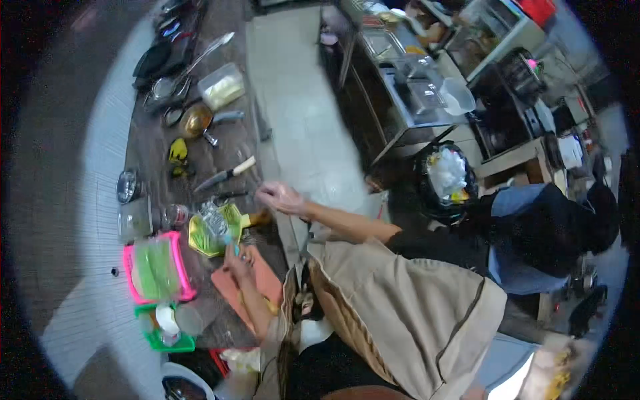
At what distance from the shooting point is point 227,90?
2.462 ft

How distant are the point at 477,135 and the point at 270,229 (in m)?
2.29

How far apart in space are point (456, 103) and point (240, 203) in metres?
1.22

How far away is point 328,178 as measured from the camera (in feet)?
4.86

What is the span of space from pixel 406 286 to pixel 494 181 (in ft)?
7.74

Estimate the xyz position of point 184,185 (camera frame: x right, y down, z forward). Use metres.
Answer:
(-0.563, -0.062, 0.697)

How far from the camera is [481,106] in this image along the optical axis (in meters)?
1.43

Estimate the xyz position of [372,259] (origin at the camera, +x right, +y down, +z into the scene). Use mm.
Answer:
(65, 75, 253)

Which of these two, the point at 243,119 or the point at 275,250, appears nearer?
the point at 275,250

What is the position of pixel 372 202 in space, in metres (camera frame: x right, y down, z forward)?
(0.396, 0.013, 1.594)

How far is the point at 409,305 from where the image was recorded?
0.532 ft

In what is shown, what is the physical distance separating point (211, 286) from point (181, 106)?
81.4 cm

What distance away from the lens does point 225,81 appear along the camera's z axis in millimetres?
756

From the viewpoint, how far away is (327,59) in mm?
1699

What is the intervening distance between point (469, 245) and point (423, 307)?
4.956ft

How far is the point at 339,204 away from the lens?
144.0cm

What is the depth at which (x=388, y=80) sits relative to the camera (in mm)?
849

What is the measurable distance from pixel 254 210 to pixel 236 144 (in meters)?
0.27

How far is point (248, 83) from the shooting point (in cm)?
79.7
